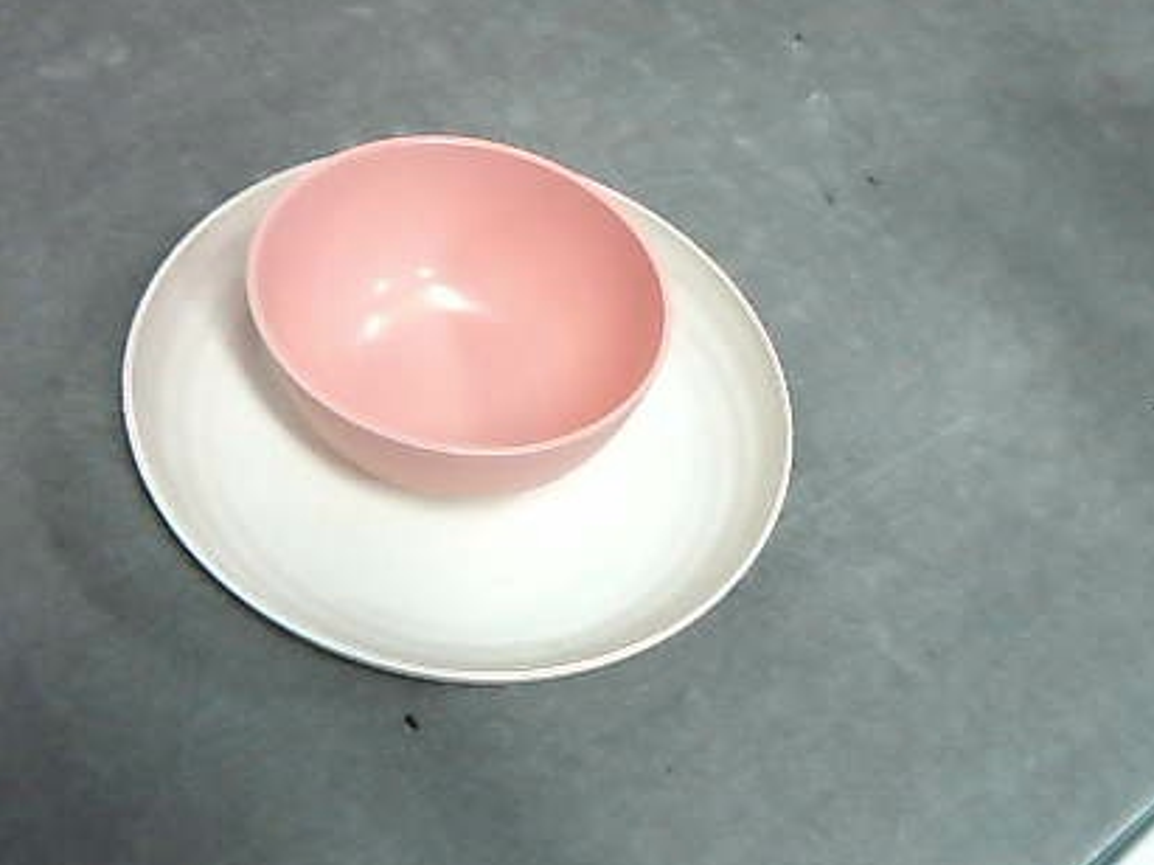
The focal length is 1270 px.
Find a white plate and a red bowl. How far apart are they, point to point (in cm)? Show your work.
White plate: at (579, 579), depth ≈ 39.6 cm
Red bowl: at (456, 307), depth ≈ 42.9 cm
Gap across the image ≈ 10.3 cm
Depth gap = 42.9 − 39.6 = 3.3 cm
Total distance = √(gap across the image² + depth gap²) = √(10.3² + 3.3²) = 10.8 cm
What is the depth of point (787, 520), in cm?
43.3
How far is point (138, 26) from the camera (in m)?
0.462
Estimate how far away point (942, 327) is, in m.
0.494
